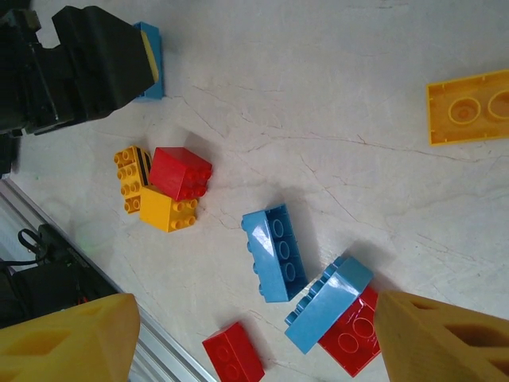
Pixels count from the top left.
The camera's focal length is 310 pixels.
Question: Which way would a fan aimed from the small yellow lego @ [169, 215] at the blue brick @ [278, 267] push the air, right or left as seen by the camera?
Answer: right

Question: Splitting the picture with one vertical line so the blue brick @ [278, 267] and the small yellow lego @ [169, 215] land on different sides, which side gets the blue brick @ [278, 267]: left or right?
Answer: right

